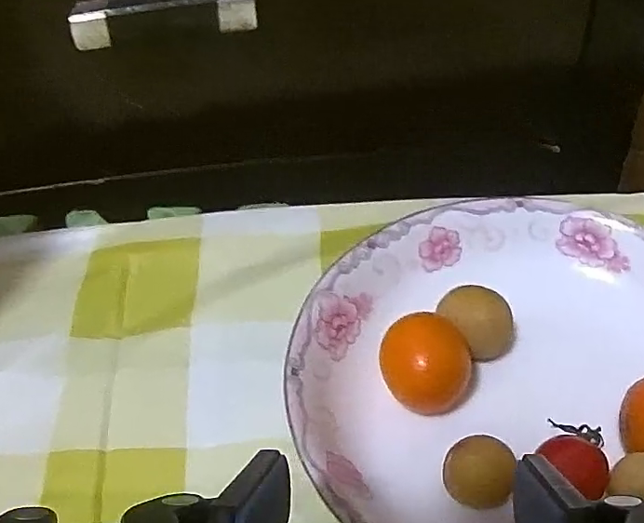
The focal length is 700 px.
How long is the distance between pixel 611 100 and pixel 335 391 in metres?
0.265

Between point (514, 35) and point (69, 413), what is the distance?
0.290m

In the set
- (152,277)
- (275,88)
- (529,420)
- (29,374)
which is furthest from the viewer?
(275,88)

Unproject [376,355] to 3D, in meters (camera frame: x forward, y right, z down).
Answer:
(0.261, 0.020, 0.035)

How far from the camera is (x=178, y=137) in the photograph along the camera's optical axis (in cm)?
37.6

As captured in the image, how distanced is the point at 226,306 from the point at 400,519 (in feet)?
0.416

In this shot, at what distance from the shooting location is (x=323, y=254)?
1.035 feet

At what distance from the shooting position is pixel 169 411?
260mm

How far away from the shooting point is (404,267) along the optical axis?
0.281 meters

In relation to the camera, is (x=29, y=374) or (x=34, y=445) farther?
(x=29, y=374)

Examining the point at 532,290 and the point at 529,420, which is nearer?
the point at 529,420

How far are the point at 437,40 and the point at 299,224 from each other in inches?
4.93

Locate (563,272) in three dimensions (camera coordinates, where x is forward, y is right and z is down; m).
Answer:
(0.285, 0.103, 0.004)

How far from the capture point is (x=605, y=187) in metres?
0.424

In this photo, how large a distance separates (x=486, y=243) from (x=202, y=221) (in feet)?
0.444

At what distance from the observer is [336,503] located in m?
0.193

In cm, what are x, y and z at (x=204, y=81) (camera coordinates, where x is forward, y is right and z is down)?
(35.5, -6.3, -9.4)

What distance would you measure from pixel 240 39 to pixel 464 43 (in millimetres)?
119

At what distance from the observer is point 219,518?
0.109 m

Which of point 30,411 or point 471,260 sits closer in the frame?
point 30,411

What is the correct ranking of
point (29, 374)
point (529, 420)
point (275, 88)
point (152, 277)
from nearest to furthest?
point (529, 420), point (29, 374), point (152, 277), point (275, 88)

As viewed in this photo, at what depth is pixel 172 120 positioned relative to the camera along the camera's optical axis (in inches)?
14.48

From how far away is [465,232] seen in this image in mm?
289
